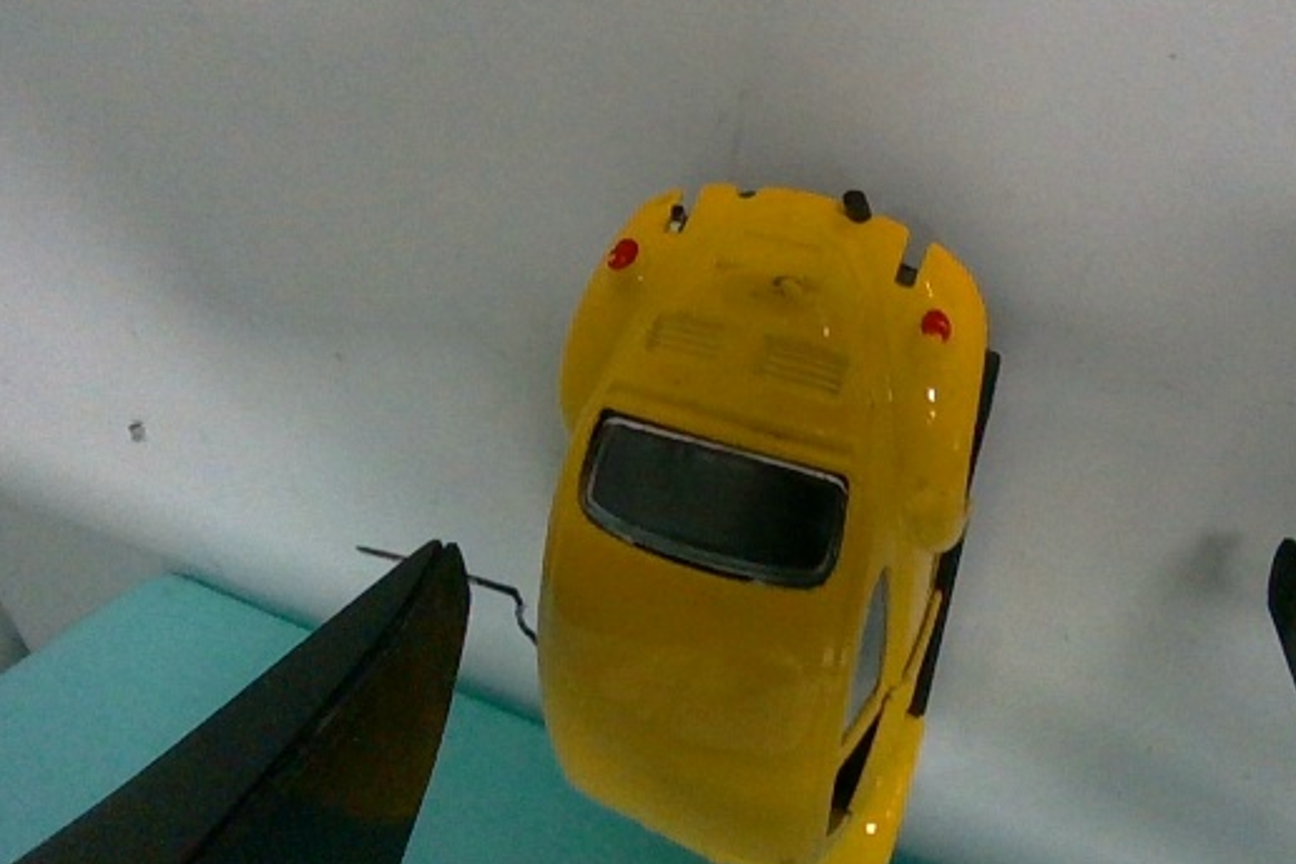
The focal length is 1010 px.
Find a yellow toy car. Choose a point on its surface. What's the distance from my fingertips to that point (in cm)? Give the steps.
Where the fingertips would meet: at (850, 549), depth: about 10.2 cm
Yellow toy car: at (777, 385), depth: about 8.9 cm
Ahead = object depth - fingertip depth = 8.9 - 10.2 = -1.3 cm
Right of the fingertips: about -0.8 cm
Down from the fingertips: about -1.7 cm
Distance = sqrt(ahead^2 + right^2 + down^2) = sqrt((-1.3)^2 + (-0.8)^2 + (-1.7)^2) = 2.3 cm
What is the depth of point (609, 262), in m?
0.10
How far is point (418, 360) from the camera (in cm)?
14.4
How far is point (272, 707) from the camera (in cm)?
7.3
